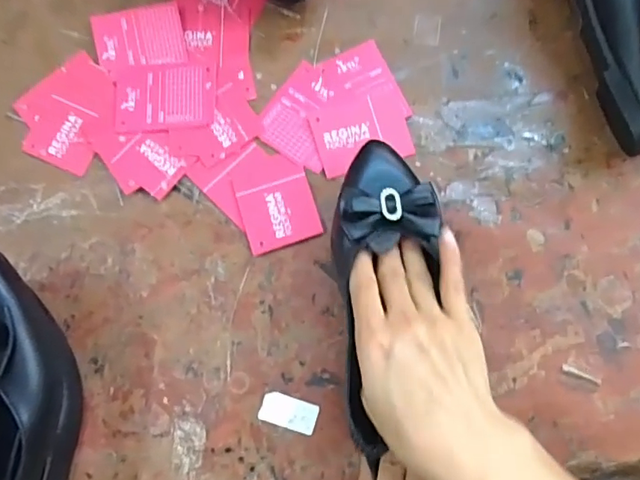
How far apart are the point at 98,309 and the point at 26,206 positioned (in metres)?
0.103

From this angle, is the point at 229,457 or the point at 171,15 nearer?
the point at 229,457

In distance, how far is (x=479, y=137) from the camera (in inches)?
15.77

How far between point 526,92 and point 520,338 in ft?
0.639

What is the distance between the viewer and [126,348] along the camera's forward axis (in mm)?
394

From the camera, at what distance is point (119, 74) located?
438 mm

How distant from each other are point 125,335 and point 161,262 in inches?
2.32

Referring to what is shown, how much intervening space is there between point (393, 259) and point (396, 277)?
14 mm

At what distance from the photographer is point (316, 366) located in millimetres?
378

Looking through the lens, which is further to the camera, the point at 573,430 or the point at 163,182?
the point at 163,182

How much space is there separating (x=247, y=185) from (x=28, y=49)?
229mm

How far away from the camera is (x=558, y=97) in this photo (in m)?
0.401

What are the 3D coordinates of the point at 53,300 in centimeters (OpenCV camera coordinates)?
(-19.7, 4.5, 40.2)

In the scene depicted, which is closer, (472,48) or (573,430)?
(573,430)

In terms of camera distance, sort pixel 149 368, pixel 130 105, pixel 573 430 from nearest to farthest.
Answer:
1. pixel 573 430
2. pixel 149 368
3. pixel 130 105

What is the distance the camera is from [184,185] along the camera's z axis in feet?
1.360

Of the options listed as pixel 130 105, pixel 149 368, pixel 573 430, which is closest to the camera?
pixel 573 430

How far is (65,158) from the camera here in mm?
430

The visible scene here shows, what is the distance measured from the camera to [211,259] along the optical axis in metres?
0.400

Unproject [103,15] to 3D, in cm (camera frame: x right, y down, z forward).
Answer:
(-17.8, -18.6, 44.5)

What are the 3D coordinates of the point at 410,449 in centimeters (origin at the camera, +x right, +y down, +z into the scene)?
(4.8, 11.1, 27.2)

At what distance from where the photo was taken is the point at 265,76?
0.425m
